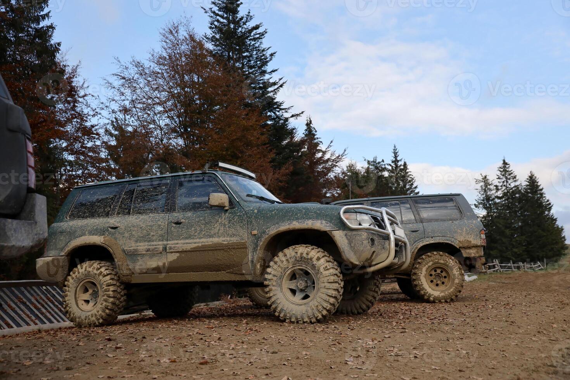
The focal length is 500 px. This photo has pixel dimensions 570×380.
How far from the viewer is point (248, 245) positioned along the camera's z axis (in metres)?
6.89

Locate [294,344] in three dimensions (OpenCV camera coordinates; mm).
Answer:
(99, 1620, 5191)

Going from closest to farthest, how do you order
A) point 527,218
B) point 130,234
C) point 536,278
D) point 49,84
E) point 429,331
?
point 429,331
point 130,234
point 49,84
point 536,278
point 527,218

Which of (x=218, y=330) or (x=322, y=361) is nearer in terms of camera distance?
(x=322, y=361)

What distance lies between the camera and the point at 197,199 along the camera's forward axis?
7422mm

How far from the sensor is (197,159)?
17750 mm

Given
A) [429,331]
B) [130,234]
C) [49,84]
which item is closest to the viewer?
[429,331]

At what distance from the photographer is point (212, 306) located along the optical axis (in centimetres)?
1202

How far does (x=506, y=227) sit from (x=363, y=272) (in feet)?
209

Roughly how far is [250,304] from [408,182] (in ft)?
225

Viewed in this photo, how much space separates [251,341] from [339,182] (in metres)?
25.1

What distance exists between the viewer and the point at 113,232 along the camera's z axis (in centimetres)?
764

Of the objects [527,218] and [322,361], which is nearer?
[322,361]

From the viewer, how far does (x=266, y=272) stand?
268 inches

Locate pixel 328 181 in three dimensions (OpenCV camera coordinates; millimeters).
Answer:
(2625, -530, 30141)

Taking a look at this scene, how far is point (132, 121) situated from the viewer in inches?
736

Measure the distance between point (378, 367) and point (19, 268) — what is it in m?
16.7

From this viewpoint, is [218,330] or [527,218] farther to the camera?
[527,218]

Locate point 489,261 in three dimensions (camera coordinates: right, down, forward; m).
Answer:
(21.46, 7.47, 52.09)

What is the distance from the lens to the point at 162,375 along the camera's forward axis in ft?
13.3

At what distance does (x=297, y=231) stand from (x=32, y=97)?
13373mm

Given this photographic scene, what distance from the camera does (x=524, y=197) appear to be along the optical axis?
2594 inches

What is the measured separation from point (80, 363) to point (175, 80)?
15714mm
